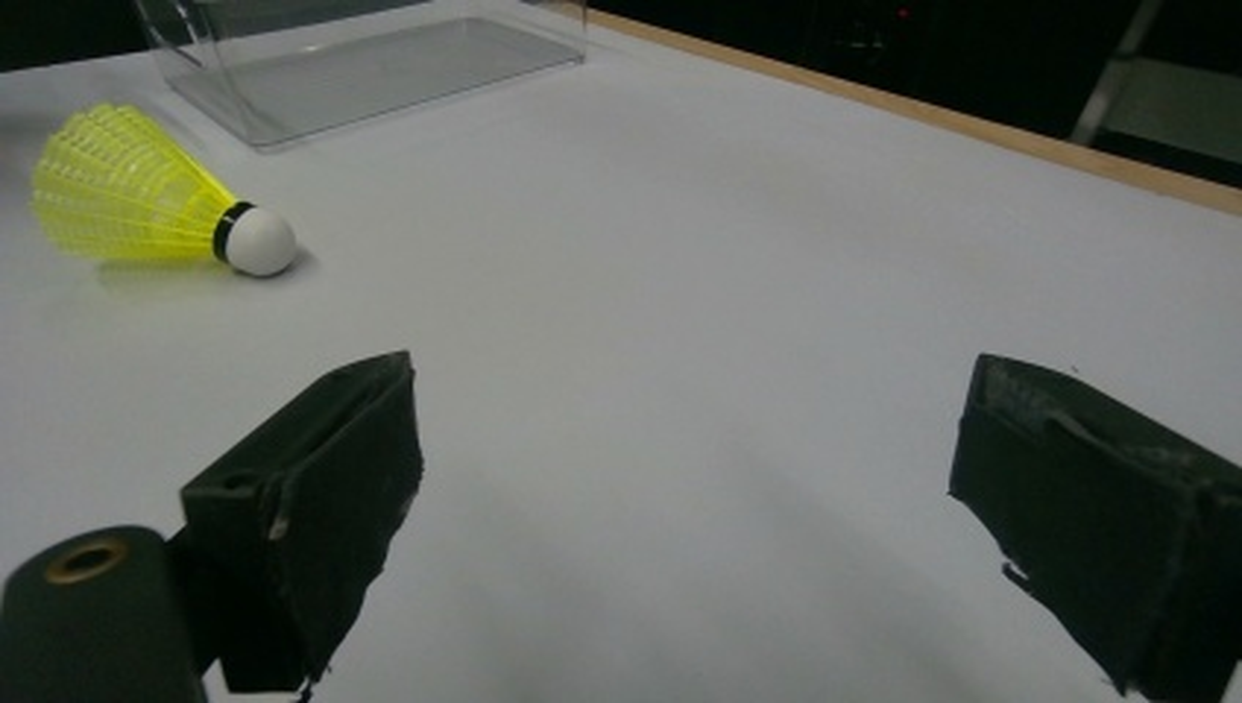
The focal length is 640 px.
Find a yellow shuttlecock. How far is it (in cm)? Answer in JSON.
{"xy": [130, 203], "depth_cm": 24.4}
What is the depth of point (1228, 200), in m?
0.324
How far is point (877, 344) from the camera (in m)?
0.237
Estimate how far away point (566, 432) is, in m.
0.204
